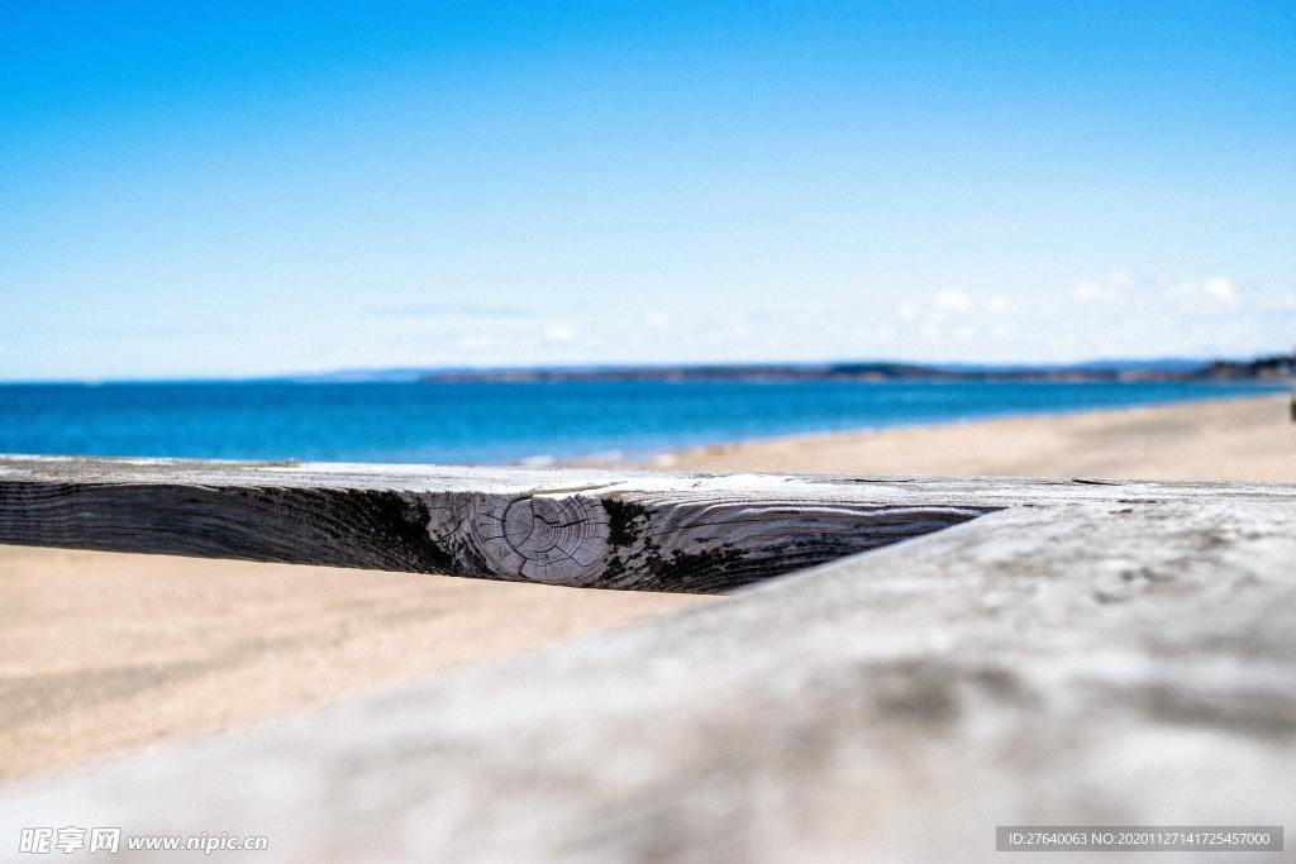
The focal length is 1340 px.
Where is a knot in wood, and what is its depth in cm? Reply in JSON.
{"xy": [543, 536], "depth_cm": 43.4}
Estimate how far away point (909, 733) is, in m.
0.202
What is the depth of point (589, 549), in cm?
43.2
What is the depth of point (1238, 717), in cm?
20.2
